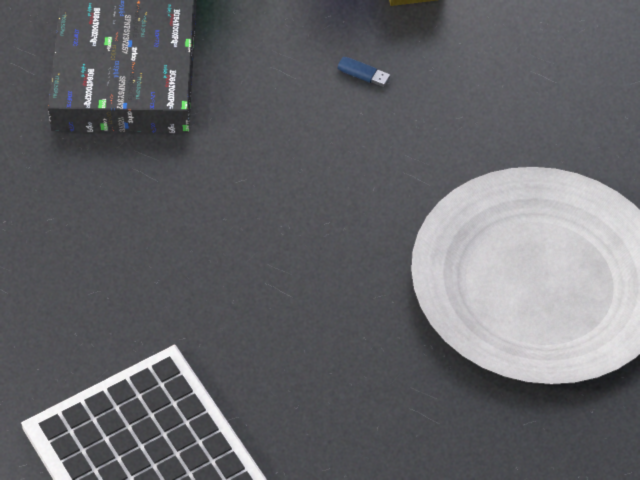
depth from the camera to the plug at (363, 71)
1.56 metres.

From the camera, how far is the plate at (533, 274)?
1.45 metres.

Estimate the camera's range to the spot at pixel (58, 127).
1.52 metres.

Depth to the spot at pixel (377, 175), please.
1.50 metres.

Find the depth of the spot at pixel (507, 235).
1.47 metres.

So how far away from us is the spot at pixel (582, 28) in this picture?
1.60 metres.

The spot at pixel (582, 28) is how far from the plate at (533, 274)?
0.27 metres.

